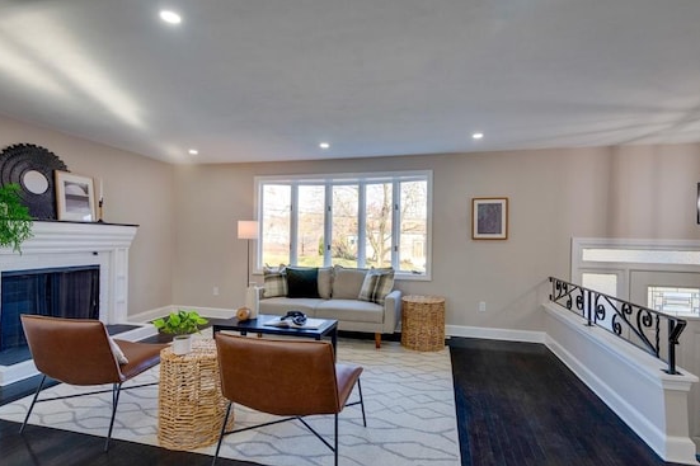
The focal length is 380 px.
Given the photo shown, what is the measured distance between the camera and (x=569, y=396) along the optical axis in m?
3.15

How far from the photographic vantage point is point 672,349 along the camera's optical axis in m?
2.38

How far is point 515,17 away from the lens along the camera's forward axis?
197 centimetres

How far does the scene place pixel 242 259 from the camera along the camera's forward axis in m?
5.86

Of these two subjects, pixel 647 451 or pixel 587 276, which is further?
pixel 587 276

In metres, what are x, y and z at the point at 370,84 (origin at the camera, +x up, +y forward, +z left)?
(1.14, 2.89, -0.16)

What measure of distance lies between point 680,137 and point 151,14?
17.1 feet

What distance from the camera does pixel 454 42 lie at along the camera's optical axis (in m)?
2.25

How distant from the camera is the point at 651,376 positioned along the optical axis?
2455 mm

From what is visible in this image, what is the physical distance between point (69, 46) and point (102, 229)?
283cm

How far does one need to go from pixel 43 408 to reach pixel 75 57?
8.21ft

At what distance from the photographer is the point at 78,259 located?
14.8ft

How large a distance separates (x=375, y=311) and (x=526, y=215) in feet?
7.68

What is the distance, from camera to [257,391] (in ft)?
6.45

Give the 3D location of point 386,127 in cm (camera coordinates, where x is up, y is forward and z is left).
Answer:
(111, 396, -39)

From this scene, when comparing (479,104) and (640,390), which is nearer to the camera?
(640,390)

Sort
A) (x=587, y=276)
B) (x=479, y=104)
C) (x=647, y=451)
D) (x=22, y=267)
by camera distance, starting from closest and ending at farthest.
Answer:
1. (x=647, y=451)
2. (x=479, y=104)
3. (x=22, y=267)
4. (x=587, y=276)

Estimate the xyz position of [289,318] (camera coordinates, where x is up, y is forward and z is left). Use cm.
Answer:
(-83, 371, 60)

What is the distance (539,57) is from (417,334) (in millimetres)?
3114

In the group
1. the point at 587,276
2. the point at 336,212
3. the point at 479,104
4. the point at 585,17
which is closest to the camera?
the point at 585,17

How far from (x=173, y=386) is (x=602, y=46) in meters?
3.30

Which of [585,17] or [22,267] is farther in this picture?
[22,267]

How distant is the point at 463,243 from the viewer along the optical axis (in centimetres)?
504
